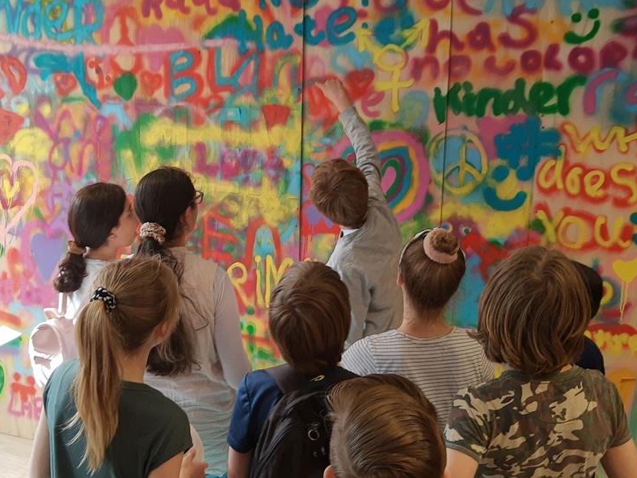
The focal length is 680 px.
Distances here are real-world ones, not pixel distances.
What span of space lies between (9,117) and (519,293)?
2512 mm

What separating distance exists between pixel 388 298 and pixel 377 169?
1.46ft

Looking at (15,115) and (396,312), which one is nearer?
(396,312)

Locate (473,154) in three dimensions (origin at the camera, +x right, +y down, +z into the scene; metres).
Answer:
(0.54, -0.29, 2.41)

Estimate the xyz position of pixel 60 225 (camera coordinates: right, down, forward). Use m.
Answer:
(-1.16, -0.06, 2.98)

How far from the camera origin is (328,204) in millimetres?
2135

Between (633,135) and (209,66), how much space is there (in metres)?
1.53

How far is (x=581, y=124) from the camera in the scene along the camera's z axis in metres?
2.30

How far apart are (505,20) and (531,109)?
1.00 ft

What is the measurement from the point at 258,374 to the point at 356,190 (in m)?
0.87

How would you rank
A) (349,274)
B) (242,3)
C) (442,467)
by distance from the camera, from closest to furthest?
(442,467), (349,274), (242,3)

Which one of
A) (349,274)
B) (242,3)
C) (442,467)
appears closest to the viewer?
(442,467)

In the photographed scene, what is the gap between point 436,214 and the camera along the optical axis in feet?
8.16

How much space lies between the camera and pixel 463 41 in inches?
92.5

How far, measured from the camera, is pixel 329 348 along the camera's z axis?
4.51 feet

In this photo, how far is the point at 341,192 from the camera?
211 cm

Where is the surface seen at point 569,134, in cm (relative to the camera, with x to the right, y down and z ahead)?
(83, -35, 231)

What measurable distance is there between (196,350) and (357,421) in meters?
0.82

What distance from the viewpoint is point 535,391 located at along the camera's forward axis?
4.19ft

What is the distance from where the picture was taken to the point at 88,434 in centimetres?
125

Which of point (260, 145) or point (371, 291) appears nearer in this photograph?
point (371, 291)

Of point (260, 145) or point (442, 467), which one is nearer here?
point (442, 467)

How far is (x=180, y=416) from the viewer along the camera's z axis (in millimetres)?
1314
